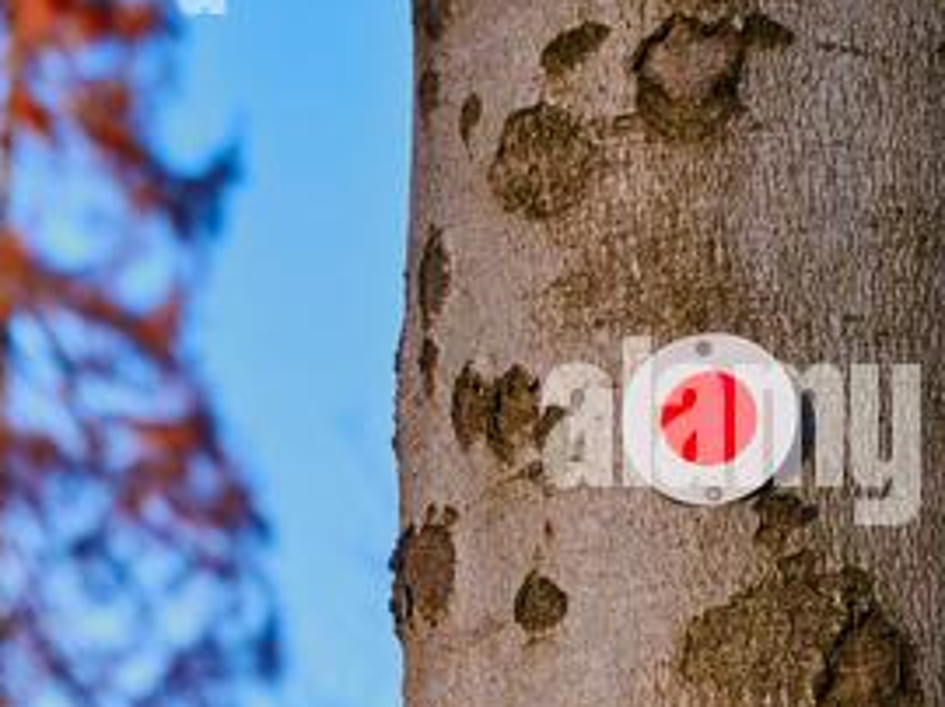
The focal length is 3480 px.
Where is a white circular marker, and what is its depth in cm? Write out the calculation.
Location: (708, 418)
Edges: (624, 453), (792, 386)
Size in pixels = sqrt((792 - 624)**2 + (453 - 386)**2) = 181 px
Physical size ~ 9.0 cm
Distance from the camera = focal length * physical size / size in pixels = 3480 * 9.0 / 181 = 173.0 cm
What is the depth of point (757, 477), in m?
1.73
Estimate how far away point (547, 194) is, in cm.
179.3
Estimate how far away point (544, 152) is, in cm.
180.1
